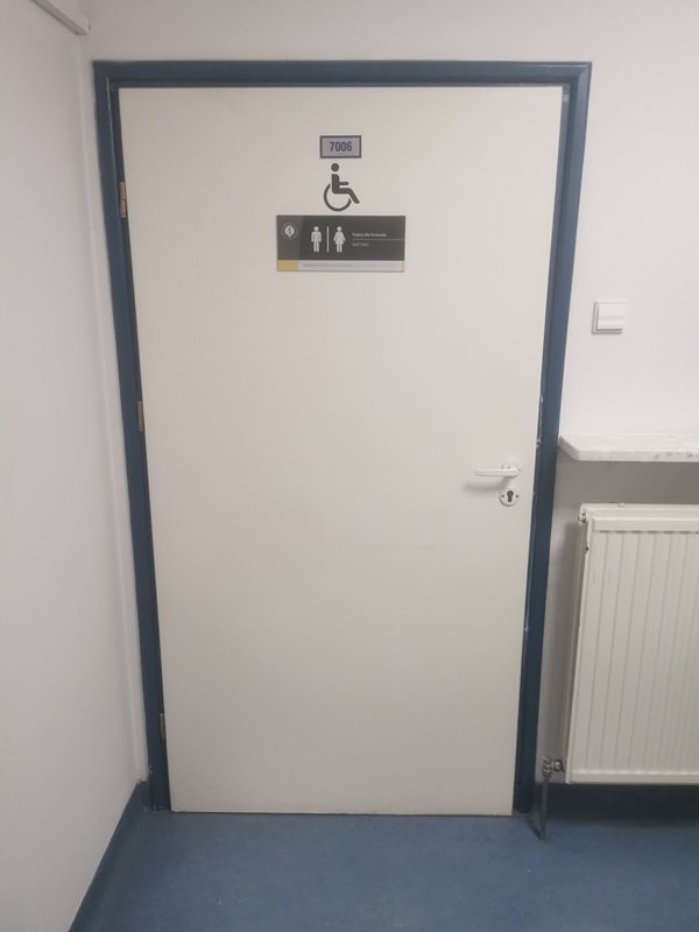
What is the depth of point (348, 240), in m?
1.800
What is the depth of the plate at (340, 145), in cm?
174.6
